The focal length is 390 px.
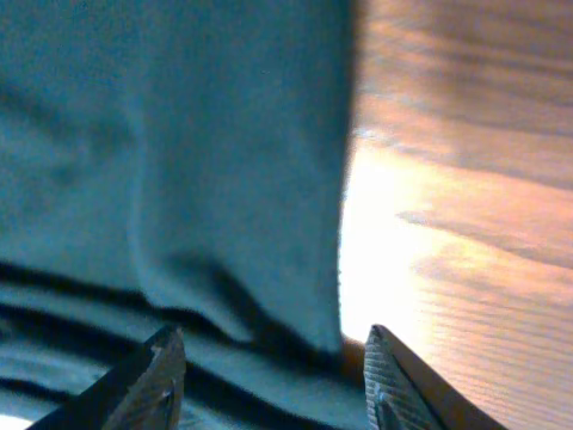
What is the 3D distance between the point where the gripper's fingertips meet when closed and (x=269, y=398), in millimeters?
130

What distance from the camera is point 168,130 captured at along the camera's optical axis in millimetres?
161

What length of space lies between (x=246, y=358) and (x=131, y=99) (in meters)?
0.136

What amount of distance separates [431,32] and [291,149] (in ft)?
0.208

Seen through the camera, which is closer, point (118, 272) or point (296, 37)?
point (296, 37)

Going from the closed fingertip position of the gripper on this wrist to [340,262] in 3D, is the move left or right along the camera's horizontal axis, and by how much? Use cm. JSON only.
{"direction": "right", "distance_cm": 2.6}

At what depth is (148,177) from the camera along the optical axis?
0.171 meters

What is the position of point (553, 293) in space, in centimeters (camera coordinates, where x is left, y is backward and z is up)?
(-10.7, -15.7, -3.1)

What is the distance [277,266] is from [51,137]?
119mm

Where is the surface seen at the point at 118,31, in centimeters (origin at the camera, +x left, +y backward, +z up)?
(6.6, -15.0, 7.2)

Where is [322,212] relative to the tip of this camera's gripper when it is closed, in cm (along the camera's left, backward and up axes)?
(-1.8, -6.8, 3.6)

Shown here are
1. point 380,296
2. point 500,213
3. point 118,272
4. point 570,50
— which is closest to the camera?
point 570,50

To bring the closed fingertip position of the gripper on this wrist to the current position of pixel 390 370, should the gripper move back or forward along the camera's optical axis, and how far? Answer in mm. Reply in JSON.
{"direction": "back", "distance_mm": 20}

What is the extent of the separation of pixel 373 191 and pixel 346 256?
1.22 inches

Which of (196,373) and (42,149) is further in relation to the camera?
(196,373)

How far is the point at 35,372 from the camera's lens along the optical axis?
0.232 meters

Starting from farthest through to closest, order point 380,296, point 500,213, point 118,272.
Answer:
point 118,272
point 380,296
point 500,213

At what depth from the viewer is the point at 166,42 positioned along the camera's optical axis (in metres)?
0.148

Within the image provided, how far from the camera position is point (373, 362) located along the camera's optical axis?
8.9 cm

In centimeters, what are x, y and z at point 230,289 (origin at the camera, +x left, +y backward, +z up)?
(2.7, -18.5, -3.6)

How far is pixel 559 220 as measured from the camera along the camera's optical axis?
0.481 ft

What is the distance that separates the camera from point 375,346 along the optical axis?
3.41 inches

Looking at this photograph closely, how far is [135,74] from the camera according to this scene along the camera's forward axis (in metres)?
0.155

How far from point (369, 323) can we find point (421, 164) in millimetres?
76

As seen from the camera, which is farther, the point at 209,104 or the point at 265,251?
the point at 265,251

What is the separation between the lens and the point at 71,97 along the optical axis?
6.43 inches

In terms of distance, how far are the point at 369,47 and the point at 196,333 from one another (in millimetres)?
155
